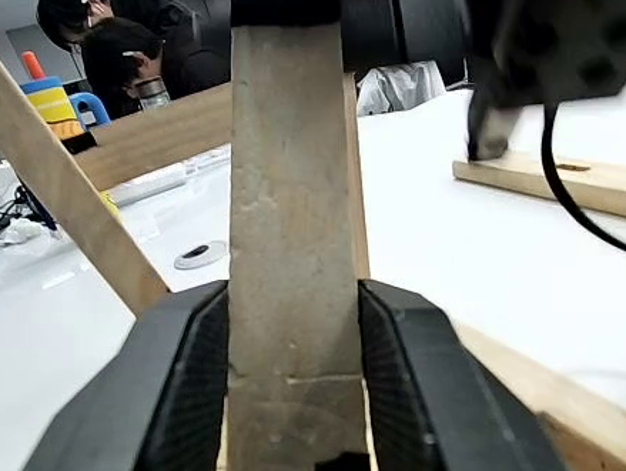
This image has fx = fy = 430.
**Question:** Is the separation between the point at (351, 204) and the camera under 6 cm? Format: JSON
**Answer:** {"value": false}

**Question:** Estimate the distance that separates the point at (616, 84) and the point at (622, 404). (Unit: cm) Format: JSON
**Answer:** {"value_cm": 12.5}

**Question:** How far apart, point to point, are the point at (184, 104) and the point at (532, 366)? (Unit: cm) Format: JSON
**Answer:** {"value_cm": 17.5}

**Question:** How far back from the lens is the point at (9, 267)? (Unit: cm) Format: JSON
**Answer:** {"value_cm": 58.7}

